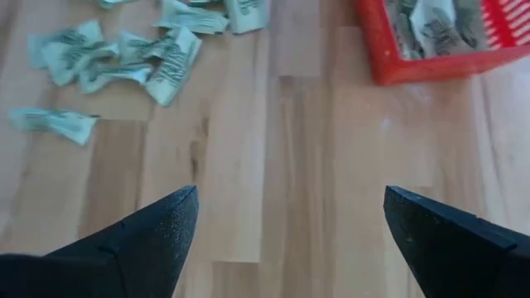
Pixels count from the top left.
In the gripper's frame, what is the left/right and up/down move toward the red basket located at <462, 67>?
right 0.127 meters and up 0.044 meters
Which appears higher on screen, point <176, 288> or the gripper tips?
the gripper tips
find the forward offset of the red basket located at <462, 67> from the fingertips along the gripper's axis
0.103 meters
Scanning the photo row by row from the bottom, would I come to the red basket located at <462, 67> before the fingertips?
no
